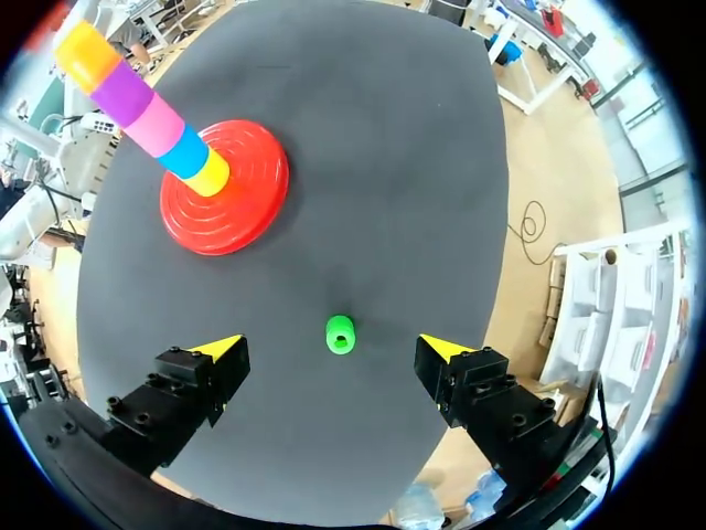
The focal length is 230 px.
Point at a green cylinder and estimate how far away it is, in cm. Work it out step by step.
Location: (340, 335)
Opposite edges: (325, 335), (355, 335)
Span in pixels = 355 − 325 = 30 px
Physical span ≈ 2.5 cm
Distance from the camera = focal length × physical span ÷ span in pixels = 230 × 2.5 ÷ 30 = 19.2 cm
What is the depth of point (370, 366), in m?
0.236
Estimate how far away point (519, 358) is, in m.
0.964
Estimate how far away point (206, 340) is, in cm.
23.8
